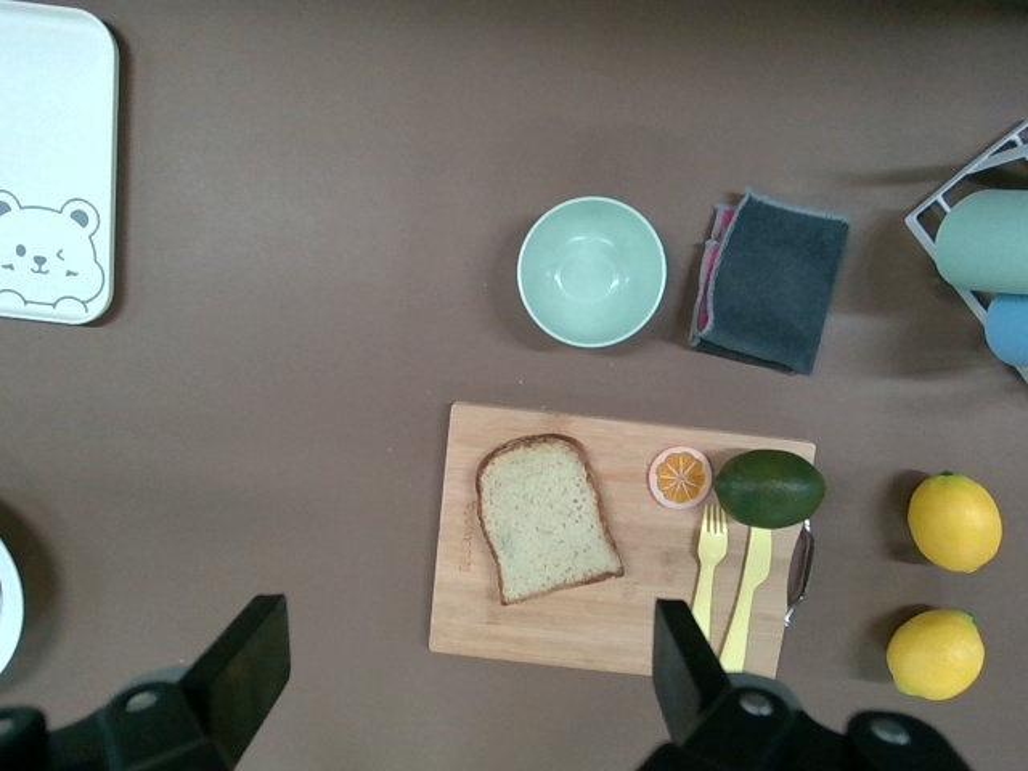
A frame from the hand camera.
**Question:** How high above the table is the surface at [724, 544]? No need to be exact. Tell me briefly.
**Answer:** Its height is 21 mm.

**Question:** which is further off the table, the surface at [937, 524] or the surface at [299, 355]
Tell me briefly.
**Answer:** It's the surface at [937, 524].

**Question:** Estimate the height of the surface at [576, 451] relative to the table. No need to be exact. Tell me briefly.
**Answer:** Its height is 15 mm.

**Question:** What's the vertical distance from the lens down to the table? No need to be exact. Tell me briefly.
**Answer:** It's 568 mm up.

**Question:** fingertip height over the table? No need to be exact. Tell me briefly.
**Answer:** I'd estimate 412 mm.

